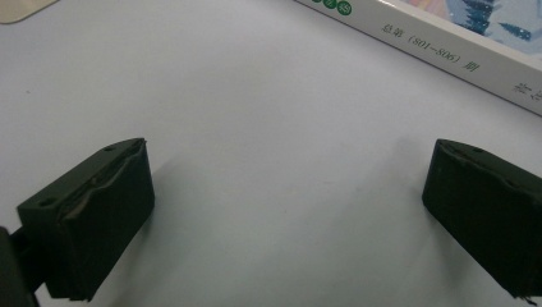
What is the depth value of the spot at pixel 233,168? Roughly is fine. -> 10 cm
what is distance of the spot at pixel 302,35 to the camera
Roughly is fine. -> 12 cm
The spot at pixel 115,211 is how far from the camera? Roughly is fine. -> 7 cm
Tell me which of the spot at pixel 139,42 and the spot at pixel 143,270 is more distant from the lens. -> the spot at pixel 139,42
Using depth, how far is the spot at pixel 233,168 from the spot at pixel 143,270? Roughly is fine. -> 4 cm
